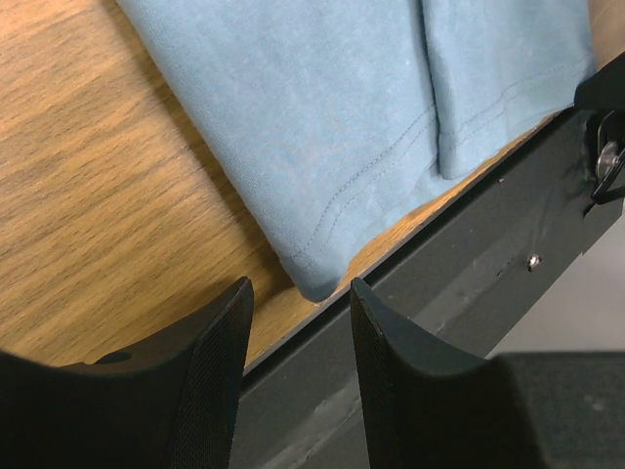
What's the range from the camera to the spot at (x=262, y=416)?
17.8 cm

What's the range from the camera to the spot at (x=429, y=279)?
22.0 cm

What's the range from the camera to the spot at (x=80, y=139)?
11.1 cm

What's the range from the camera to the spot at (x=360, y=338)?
11.9 cm

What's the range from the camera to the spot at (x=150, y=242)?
13.1 cm

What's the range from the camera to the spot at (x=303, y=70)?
14.0 cm

